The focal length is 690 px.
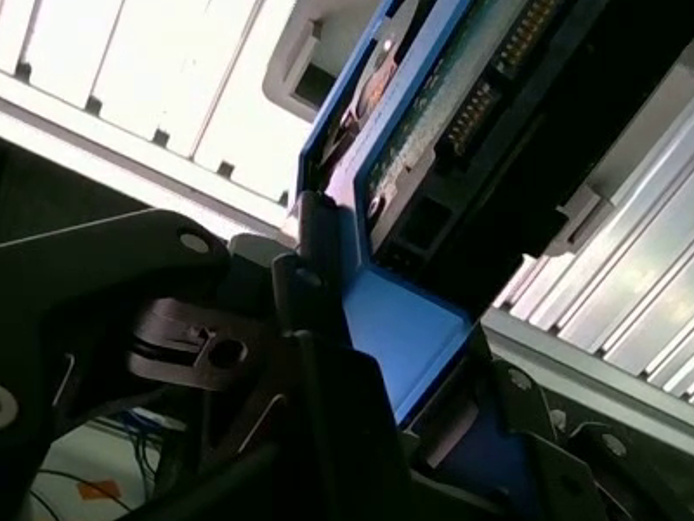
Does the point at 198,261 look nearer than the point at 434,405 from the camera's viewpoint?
Yes

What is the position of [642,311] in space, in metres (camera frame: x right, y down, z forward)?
(0.194, 0.034, 0.453)

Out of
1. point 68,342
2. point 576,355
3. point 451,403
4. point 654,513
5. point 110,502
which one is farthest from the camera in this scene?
point 110,502

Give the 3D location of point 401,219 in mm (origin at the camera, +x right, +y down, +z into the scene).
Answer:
(10, -7, 126)

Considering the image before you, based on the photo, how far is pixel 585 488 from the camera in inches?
3.71

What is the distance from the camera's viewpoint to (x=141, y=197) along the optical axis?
0.41 meters

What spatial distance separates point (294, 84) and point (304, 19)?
1.74 inches

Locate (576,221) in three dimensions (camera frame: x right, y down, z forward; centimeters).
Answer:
(12.8, -2.1, 39.0)

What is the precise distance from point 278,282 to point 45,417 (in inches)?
1.91

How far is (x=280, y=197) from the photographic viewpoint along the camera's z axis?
1.341 ft

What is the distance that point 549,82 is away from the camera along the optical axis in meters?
0.11

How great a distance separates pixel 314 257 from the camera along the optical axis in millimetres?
128

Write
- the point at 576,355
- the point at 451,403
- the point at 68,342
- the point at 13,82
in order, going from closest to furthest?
the point at 68,342
the point at 451,403
the point at 13,82
the point at 576,355

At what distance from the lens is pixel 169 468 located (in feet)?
4.28

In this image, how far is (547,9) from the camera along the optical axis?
113mm

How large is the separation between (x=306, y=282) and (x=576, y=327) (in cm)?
38.2

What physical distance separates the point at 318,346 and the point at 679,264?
40.4 centimetres

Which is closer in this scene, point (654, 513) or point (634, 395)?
point (654, 513)

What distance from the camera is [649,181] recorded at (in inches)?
16.21

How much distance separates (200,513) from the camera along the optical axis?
0.07m

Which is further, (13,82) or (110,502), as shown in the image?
(110,502)

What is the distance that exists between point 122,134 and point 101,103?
0.02 metres

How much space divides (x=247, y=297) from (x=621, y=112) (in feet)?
0.22
